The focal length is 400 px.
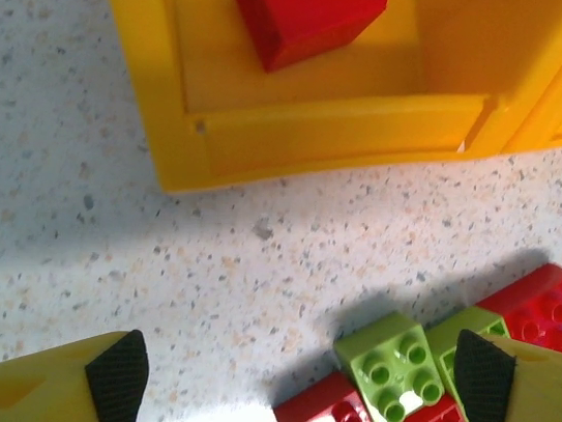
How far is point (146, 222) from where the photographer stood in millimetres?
150

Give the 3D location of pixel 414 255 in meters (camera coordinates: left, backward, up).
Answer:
(-0.058, -0.172, -0.019)

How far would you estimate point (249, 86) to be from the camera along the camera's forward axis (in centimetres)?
15.3

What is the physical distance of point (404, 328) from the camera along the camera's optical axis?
155mm

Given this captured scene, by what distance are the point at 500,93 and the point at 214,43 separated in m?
0.10

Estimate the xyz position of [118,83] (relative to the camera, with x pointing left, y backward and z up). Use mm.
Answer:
(59, -147, 46)

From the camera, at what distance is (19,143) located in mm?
141

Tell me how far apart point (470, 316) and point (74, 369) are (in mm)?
150

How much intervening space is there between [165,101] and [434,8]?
118 mm

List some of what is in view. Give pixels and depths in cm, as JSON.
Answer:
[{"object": "red brick", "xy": [534, 310], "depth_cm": 16.4}]

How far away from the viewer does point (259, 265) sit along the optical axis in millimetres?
159

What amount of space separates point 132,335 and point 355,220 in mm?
101

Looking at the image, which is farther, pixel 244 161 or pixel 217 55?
pixel 217 55

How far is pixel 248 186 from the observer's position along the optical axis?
0.516 feet

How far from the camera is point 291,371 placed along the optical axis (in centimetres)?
16.3

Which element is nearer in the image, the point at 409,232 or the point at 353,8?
the point at 353,8

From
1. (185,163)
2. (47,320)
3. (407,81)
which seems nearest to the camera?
(185,163)

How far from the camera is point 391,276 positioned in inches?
6.71
